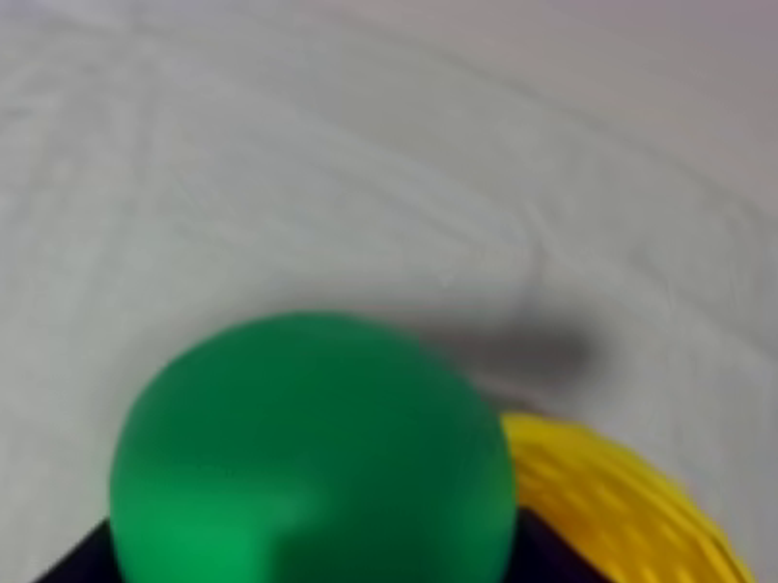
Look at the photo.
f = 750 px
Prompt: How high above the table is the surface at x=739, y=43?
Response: 6.2 cm

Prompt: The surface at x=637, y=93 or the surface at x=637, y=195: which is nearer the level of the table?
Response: the surface at x=637, y=195

